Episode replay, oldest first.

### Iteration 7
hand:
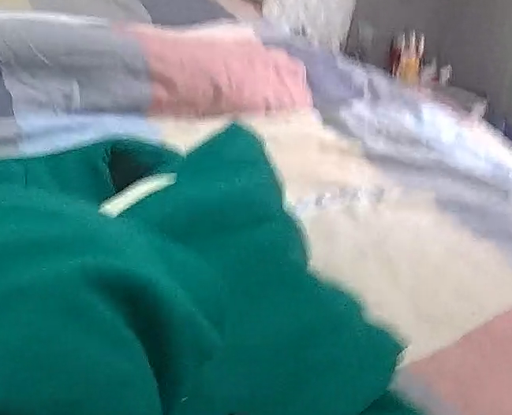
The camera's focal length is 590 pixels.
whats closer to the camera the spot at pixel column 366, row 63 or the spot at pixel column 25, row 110 the spot at pixel column 25, row 110
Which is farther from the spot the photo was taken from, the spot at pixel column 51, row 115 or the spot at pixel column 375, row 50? the spot at pixel column 375, row 50
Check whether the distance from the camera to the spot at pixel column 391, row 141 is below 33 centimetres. nope
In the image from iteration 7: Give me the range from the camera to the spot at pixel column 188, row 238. about 35 centimetres
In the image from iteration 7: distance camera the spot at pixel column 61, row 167 about 43 centimetres

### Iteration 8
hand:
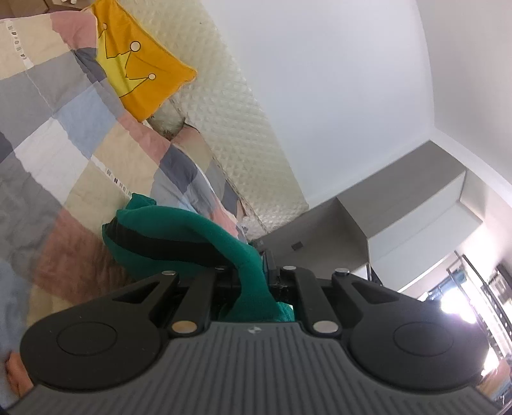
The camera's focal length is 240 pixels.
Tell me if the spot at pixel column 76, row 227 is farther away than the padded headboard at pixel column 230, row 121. nope
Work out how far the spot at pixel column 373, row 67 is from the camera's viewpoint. about 129 centimetres

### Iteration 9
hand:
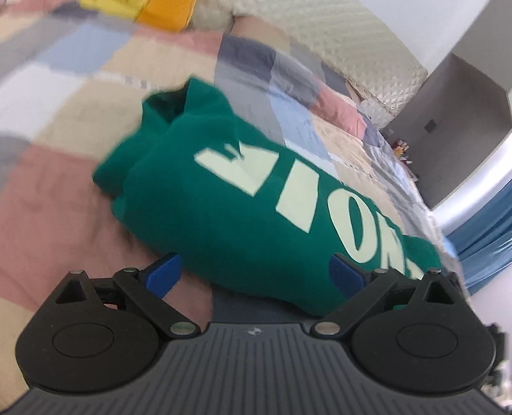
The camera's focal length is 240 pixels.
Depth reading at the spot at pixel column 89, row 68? about 32 centimetres
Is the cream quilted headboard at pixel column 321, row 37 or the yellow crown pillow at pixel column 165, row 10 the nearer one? the yellow crown pillow

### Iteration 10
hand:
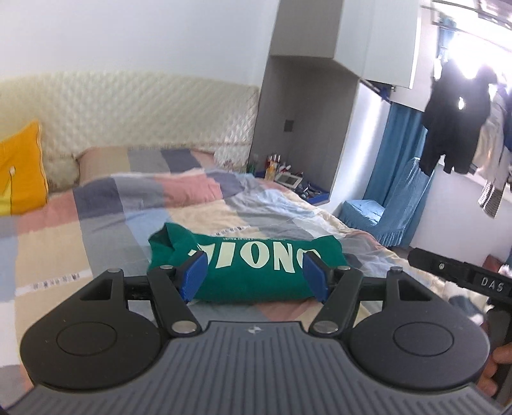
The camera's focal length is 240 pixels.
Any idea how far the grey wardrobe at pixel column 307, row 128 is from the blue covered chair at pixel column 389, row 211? about 83 centimetres
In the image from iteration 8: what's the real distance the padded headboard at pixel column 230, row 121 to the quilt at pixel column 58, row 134 about 94 centimetres
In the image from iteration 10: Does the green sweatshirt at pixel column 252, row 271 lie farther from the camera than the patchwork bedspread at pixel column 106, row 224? nope
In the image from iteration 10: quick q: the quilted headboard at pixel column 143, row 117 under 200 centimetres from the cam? yep
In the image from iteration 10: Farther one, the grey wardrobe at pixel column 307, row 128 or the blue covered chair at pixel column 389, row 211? the grey wardrobe
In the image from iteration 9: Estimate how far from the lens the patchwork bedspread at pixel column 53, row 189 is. about 19 centimetres
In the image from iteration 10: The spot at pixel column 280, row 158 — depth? about 179 centimetres
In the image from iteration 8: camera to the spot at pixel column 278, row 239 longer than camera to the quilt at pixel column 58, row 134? yep
